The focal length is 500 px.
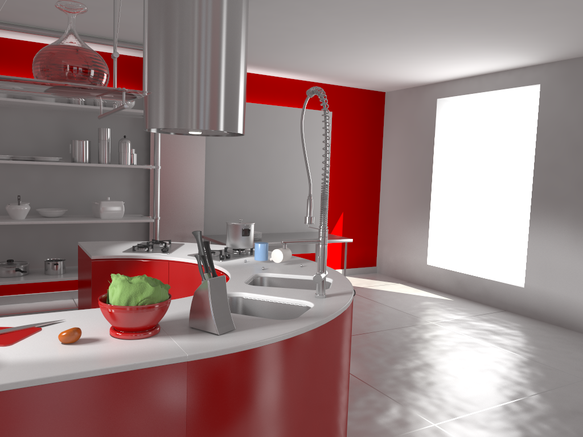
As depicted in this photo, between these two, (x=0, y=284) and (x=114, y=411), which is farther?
(x=0, y=284)

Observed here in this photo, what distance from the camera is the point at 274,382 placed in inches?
65.9

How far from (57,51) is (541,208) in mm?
4899

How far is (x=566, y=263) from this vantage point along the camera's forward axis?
16.1 feet

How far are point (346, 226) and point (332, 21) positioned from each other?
3.56 meters

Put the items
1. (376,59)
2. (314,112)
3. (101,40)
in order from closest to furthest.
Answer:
1. (101,40)
2. (376,59)
3. (314,112)

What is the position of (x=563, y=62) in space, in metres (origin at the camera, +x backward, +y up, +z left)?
(-4.90, 1.52, -2.64)

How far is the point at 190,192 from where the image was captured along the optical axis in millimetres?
5501

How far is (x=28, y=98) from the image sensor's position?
5.32 feet

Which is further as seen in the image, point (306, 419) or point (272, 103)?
point (272, 103)

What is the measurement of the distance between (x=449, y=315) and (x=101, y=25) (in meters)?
4.30

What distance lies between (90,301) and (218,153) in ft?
9.58

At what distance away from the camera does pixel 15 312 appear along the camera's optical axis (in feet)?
15.7

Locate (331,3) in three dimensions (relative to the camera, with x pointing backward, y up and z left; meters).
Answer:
(-3.52, 1.50, -0.28)

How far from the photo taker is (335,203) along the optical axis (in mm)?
6924

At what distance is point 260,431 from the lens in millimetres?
1651

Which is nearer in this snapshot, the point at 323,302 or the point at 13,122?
the point at 323,302

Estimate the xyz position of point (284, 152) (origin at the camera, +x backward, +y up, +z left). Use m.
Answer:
(-6.11, 0.80, 0.08)

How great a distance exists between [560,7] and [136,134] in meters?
3.91

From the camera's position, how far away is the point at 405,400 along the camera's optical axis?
3.21m

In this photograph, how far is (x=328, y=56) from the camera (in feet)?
16.8

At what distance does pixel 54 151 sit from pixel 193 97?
101 inches

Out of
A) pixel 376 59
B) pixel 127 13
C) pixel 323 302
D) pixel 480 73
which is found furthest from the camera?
pixel 480 73
